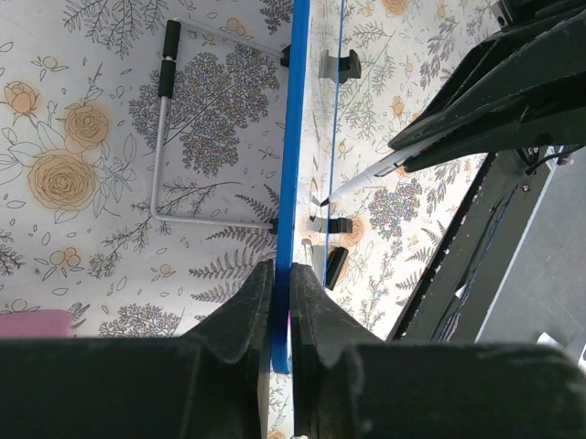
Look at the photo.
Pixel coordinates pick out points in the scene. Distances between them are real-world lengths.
- What is the Euclidean distance between the point at 434,212 and the point at 79,214? Roughly is fine.
- roughly 37 cm
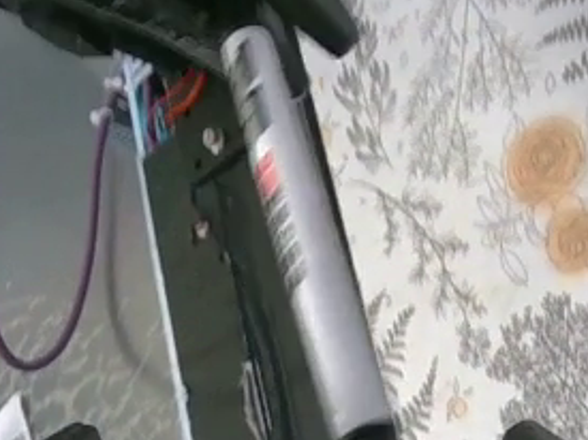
- What is the Euclidean distance between the point at 512,142 and the point at 403,48? Roughly is fine.
- roughly 9 cm
